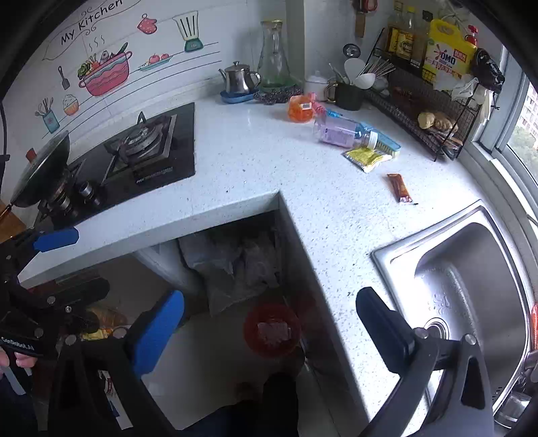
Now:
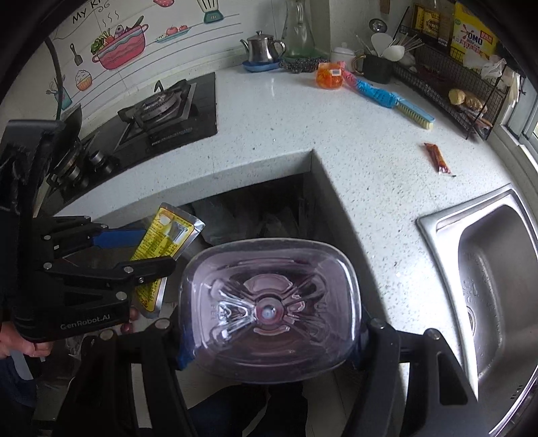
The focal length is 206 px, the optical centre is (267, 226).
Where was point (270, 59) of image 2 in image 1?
[246, 90]
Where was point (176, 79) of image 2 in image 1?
[157, 109]
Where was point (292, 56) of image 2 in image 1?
[268, 86]
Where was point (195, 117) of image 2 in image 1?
[175, 154]
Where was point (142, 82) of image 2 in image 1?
[126, 110]
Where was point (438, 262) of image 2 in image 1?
[391, 289]
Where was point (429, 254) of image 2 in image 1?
[382, 283]
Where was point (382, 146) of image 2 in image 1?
[345, 182]
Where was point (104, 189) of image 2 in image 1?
[95, 222]
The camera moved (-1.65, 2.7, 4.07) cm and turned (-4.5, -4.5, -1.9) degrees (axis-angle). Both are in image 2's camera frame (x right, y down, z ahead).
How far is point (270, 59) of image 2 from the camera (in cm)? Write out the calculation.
In image 1: (246, 90)
Lens distortion: too large to triangulate
Depth ≈ 41.8 cm
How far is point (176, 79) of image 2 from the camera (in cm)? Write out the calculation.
In image 1: (157, 109)
Lens distortion: too large to triangulate
Depth ≈ 50.4 cm
